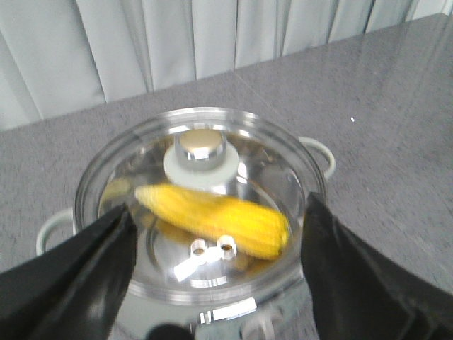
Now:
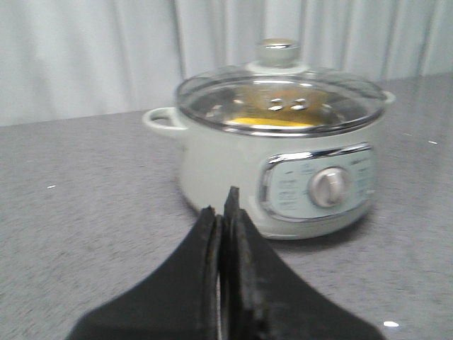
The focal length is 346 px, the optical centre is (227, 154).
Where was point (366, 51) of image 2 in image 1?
[309, 16]
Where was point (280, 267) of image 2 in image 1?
on the gripper
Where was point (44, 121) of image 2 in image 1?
out of view
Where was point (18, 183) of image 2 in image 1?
out of view
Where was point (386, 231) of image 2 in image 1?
hidden
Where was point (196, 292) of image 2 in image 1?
on the gripper
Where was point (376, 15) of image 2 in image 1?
out of view
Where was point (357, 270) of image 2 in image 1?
out of view
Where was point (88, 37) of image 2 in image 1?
out of view
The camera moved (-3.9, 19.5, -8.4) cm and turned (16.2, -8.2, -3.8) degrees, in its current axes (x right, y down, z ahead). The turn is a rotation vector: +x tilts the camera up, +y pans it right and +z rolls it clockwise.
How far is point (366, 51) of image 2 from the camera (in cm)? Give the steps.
In image 1: (309, 16)
Lens distortion: small
Corrected for the turn = (309, 16) rotated by (-16.2, 8.2, 3.8) degrees = (362, 124)
Shift in y = 124 - 51 = 73 px
Pixels from centre = 124 - 154 = -30 px
Depth = (focal length * move down - pixels from centre * move ahead) / shift = (346 * 19.5 - (-30) * (-8.4)) / 73 = (6747 - 252) / 73 = 6495 / 73 = 89.0 cm
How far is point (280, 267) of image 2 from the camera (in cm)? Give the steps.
In image 1: it moves with the camera, so can't triangulate
Depth by eye ≈ 8.2 cm
